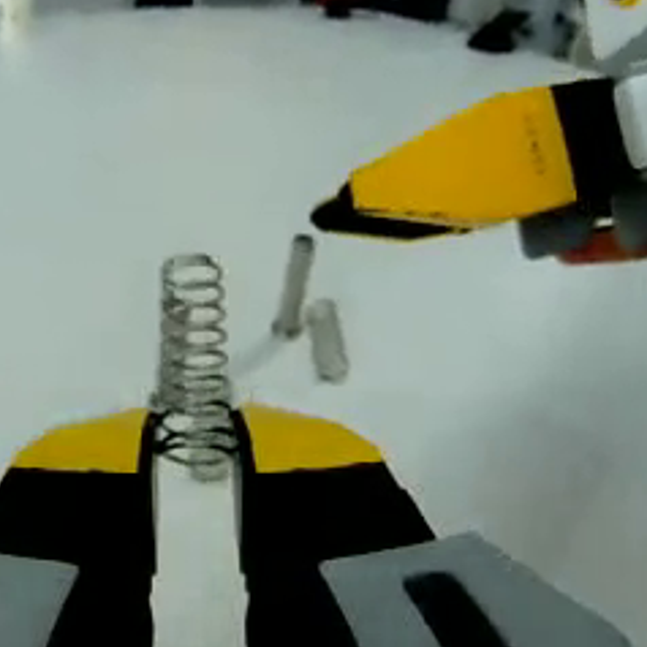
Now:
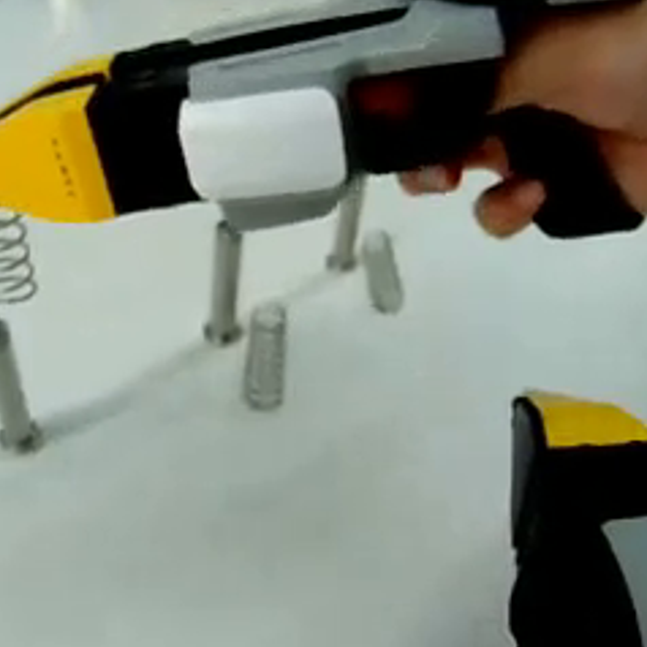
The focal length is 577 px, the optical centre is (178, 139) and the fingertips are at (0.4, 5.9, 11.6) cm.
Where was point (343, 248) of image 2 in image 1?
[289, 315]
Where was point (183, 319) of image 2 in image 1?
[128, 388]
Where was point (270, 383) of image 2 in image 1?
[215, 455]
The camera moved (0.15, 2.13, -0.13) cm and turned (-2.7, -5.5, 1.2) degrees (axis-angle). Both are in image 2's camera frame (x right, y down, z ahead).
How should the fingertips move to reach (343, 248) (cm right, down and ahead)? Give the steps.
In image 1: (289, 315)
Lens distortion: too large to triangulate
Depth by eye ≈ 28.8 cm
Right of the camera ≈ 8.6 cm
Down from the camera ≈ 5.7 cm
From the fingertips = (right, down, depth) − fingertips = (8.6, 5.7, 28.8) − (0.4, 5.9, 11.6) = (8.2, -0.2, 17.2) cm
Between the fingers? no
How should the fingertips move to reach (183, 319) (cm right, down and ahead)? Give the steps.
In image 1: (128, 388)
Lens distortion: too large to triangulate
Depth by eye ≈ 25.7 cm
Right of the camera ≈ 0.2 cm
Down from the camera ≈ 8.3 cm
From the fingertips = (right, down, depth) − fingertips = (0.2, 8.3, 25.7) − (0.4, 5.9, 11.6) = (-0.2, 2.4, 14.1) cm
Between the fingers? no
